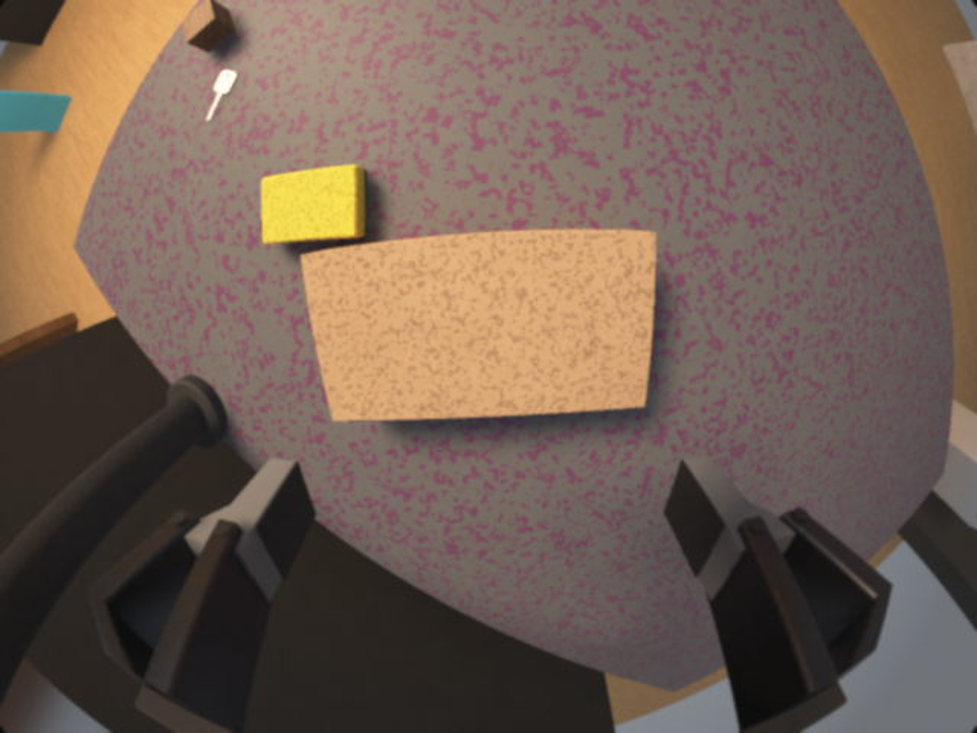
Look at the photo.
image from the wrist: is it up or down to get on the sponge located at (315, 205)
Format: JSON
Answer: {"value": "up"}
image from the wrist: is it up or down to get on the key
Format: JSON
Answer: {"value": "up"}
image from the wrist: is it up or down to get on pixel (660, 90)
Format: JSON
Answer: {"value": "up"}
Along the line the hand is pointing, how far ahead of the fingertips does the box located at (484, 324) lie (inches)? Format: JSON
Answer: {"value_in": 6.8}
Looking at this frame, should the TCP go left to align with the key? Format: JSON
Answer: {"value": true}
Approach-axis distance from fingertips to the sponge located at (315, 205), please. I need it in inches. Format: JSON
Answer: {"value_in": 8.3}
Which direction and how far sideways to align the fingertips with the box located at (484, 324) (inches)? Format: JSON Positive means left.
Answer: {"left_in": 0.1}
